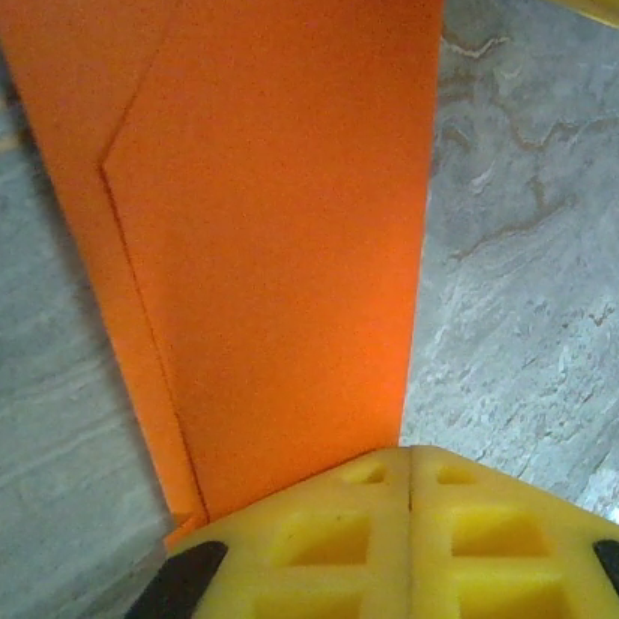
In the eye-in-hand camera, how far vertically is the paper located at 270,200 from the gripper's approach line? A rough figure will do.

49 millimeters up

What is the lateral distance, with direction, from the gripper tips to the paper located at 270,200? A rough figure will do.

16 millimeters left

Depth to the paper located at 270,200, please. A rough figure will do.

68 millimeters

